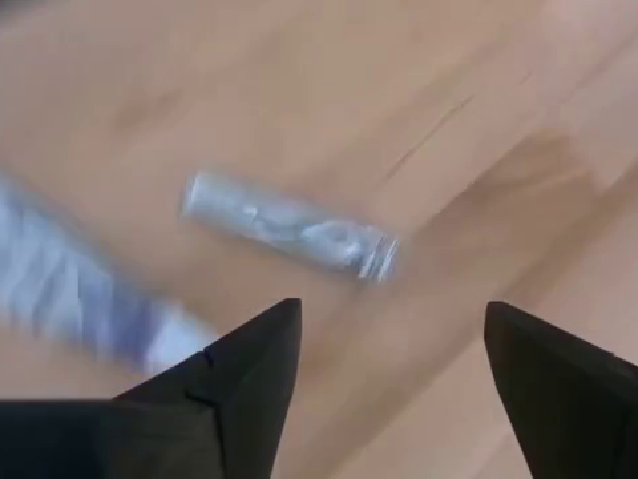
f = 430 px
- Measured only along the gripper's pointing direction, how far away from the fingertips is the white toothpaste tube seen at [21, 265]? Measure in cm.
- About 2.3 cm, forward only.
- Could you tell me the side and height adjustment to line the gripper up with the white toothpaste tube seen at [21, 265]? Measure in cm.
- Move 11.3 cm left and 0.3 cm up.
